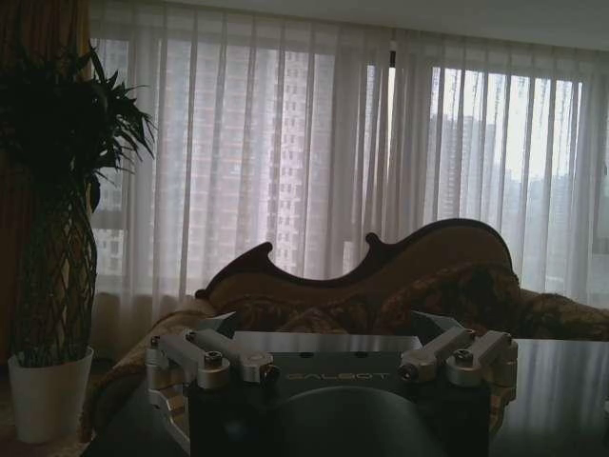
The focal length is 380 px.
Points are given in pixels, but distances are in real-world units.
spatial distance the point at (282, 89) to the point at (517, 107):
1.7 m.
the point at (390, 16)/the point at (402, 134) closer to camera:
The point at (390, 16).
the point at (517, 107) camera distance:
2.7 m.
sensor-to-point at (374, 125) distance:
2.5 m.
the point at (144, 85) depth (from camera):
2.4 m.
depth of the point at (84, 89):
1.5 m.
